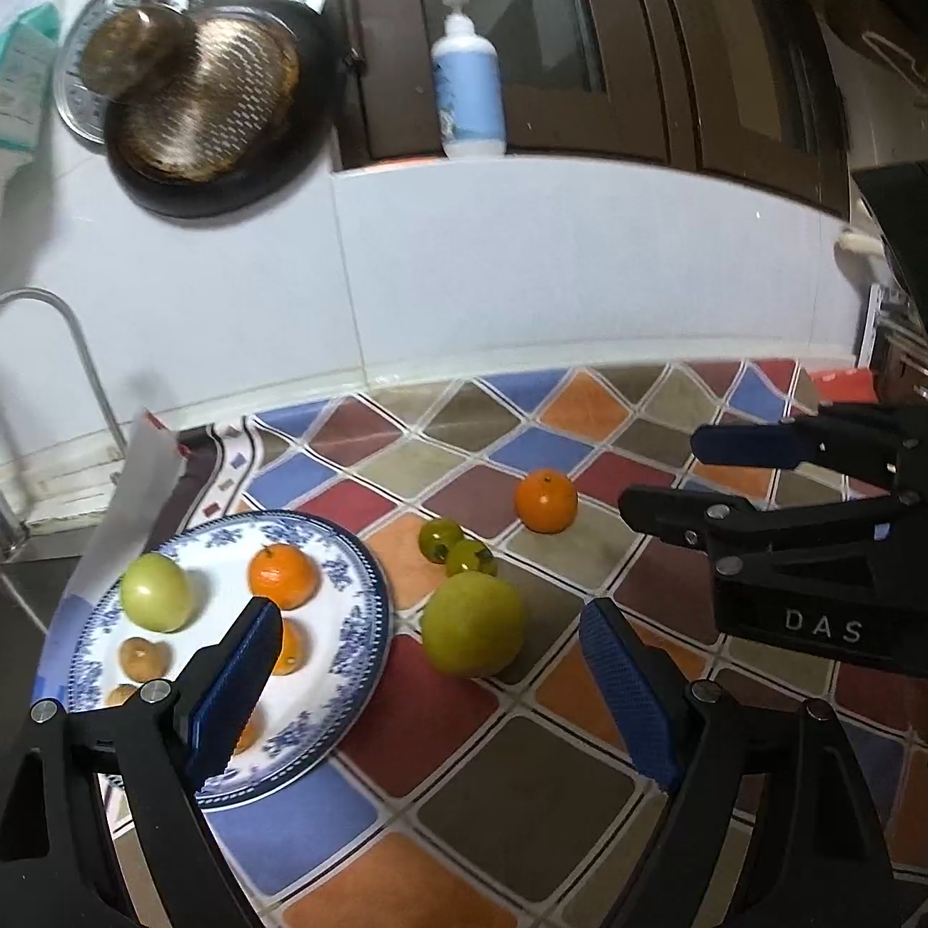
<question>I need the width of the large yellow-green fruit at pixel (472, 619). [centimetres]</question>
<answer>4.6 cm</answer>
<question>Teleop here, how wide is the orange at pixel (544, 494) so I can set the jaws (centimetres)?</question>
<answer>4.0 cm</answer>
<question>What distance separates the large yellow-green fruit at pixel (472, 619) from the blue-and-white plate at pixel (310, 707) (centimetres)?</question>
<answer>8.9 cm</answer>
<question>how far away is the large yellow-green fruit at pixel (472, 619) from the camera in this shot
[centimetres]</question>
<answer>18.2 cm</answer>
<question>Determine whether the blue-and-white plate or the soap bottle is closer to the camera.</question>
<answer>The blue-and-white plate</answer>
